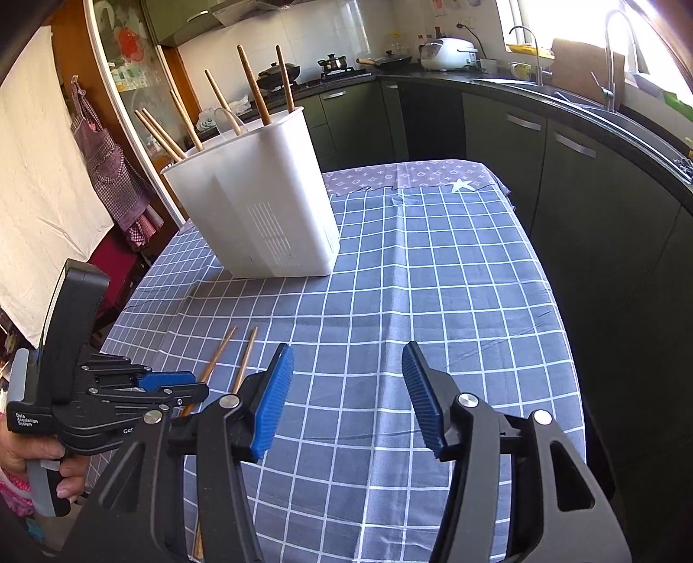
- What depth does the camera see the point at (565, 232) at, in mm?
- 525 mm.
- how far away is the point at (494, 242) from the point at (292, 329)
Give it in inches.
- 8.7 in.
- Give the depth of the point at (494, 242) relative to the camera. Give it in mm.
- 245 mm.
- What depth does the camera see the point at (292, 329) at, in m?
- 0.234 m.
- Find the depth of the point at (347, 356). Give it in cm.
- 20.4 cm.
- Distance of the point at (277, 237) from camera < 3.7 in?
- Nope.
